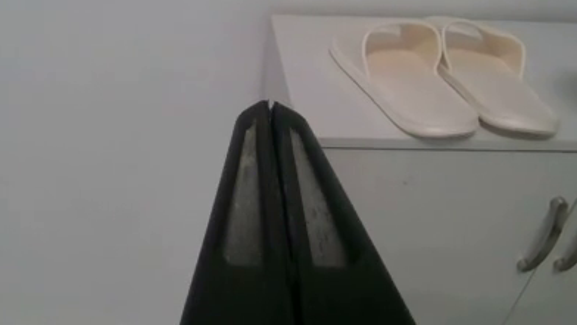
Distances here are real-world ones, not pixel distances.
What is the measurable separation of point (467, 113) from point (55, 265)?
64.1cm

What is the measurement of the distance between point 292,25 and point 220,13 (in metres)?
0.09

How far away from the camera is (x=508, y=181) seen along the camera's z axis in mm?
391

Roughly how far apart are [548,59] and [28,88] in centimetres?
57.5

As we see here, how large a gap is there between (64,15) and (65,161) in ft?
0.66

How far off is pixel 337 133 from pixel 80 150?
1.332ft

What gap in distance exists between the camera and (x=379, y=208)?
384 millimetres

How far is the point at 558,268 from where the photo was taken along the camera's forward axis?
0.46 metres

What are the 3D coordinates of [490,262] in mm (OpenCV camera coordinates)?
(176, 88, 449)

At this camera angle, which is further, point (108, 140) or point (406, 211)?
point (108, 140)

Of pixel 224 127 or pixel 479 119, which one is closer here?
pixel 479 119

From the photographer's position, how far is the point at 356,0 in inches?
21.69

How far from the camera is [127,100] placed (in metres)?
0.57

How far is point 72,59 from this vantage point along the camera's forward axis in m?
0.53

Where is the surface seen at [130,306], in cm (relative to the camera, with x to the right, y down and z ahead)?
(-26.9, 24.5, 79.5)

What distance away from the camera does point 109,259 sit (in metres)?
0.72

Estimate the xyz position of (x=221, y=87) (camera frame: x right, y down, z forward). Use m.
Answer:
(-0.084, -0.092, 0.582)

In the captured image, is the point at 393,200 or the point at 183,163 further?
the point at 183,163

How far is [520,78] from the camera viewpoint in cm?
42.1

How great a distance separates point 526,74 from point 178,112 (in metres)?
0.38

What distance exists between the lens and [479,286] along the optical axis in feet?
1.54
